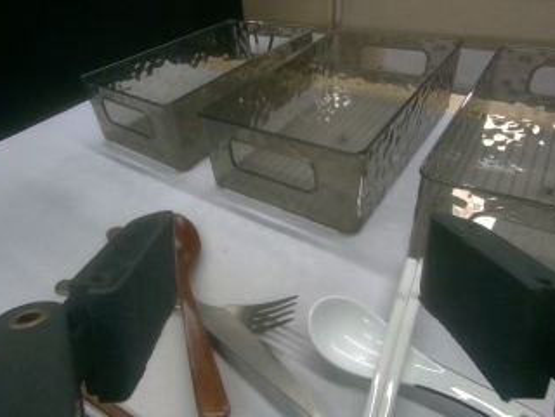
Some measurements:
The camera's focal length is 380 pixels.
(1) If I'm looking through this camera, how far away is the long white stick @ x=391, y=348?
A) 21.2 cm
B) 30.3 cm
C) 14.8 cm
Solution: A) 21.2 cm
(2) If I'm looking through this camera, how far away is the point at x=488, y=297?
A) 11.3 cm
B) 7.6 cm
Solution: B) 7.6 cm
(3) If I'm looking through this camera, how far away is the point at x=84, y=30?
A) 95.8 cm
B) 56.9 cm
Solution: B) 56.9 cm
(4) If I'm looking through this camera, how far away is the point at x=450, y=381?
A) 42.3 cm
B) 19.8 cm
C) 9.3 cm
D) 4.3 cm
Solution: B) 19.8 cm
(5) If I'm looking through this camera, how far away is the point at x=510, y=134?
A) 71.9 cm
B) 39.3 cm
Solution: B) 39.3 cm
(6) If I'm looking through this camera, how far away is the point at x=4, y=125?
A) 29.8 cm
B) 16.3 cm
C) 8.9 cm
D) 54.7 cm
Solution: D) 54.7 cm
